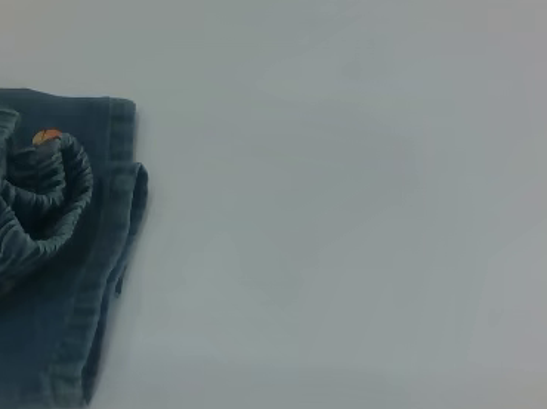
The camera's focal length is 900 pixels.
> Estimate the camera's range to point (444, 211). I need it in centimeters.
55.7 cm
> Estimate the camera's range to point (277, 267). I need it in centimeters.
52.3 cm
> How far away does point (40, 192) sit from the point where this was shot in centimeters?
49.9 cm
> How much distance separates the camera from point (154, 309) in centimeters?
50.0 cm
